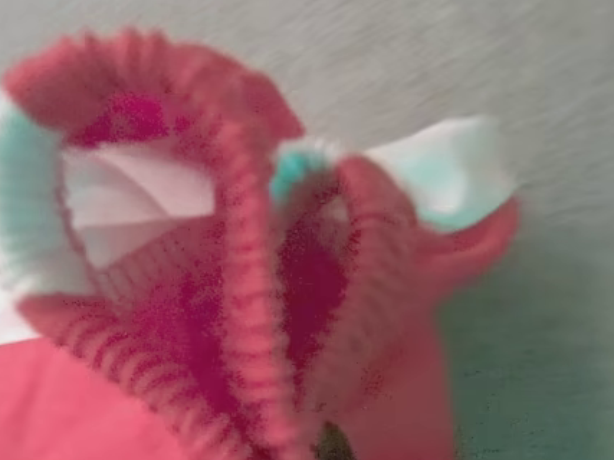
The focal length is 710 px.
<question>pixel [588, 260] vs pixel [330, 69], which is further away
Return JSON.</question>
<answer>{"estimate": "pixel [330, 69]"}</answer>
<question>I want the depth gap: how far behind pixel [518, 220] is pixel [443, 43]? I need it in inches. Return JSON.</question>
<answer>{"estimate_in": 1.0}</answer>
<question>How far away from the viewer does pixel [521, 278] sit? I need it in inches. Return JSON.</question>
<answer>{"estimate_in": 6.1}</answer>
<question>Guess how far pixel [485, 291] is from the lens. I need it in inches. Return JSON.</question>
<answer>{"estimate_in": 6.3}</answer>
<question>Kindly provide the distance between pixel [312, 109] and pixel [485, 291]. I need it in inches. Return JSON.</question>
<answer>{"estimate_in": 3.0}</answer>
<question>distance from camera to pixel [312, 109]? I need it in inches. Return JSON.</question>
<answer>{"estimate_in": 8.2}</answer>
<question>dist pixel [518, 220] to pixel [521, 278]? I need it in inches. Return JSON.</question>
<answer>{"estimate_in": 0.5}</answer>
